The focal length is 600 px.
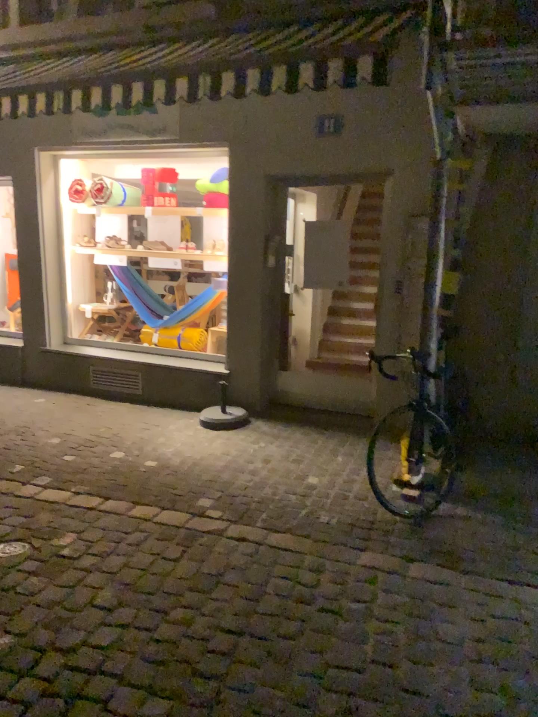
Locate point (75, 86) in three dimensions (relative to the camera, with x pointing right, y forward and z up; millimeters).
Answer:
(-1318, 4082, 1810)

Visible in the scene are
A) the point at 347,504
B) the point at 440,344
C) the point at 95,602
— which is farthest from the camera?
the point at 440,344

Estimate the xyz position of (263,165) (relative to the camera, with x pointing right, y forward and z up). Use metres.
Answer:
(-0.04, 4.97, 1.55)

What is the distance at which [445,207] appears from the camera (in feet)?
13.8

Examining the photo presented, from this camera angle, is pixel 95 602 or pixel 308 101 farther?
pixel 308 101

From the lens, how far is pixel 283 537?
3307 millimetres

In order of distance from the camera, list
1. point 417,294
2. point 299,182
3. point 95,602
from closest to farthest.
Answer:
point 95,602 → point 417,294 → point 299,182

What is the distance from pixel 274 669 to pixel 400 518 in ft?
4.73

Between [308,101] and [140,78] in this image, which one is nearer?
[140,78]

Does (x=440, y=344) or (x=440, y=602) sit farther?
(x=440, y=344)

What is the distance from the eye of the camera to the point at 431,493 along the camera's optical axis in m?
3.75

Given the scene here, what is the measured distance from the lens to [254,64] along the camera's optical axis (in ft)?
11.9

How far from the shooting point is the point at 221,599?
9.00 ft

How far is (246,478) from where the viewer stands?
13.3 feet

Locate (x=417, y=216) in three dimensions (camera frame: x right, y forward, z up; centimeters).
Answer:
(113, 449, 102)

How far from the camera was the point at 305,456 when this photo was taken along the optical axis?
173 inches

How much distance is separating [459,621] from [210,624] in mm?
1095

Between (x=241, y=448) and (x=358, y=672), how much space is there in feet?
7.80

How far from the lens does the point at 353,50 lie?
3.31 metres

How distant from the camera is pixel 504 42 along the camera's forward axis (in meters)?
3.09

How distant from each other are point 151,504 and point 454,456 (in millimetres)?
1964

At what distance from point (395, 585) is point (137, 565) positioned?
128cm

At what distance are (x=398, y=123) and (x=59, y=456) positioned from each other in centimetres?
355
